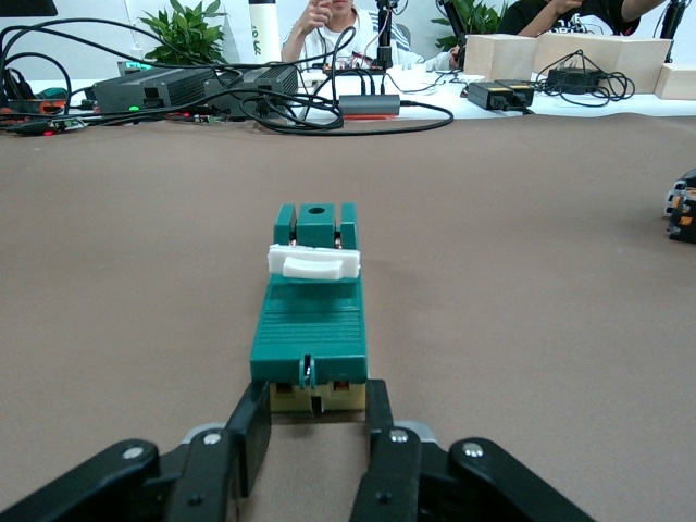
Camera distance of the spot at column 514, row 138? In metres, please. ~0.520 metres
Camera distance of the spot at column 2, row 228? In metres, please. ~0.322 metres
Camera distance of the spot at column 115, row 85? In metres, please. ~0.651 metres
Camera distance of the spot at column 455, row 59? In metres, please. ~1.221 metres
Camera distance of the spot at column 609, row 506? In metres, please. ~0.131 metres
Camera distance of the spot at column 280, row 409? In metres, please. ~0.163 metres
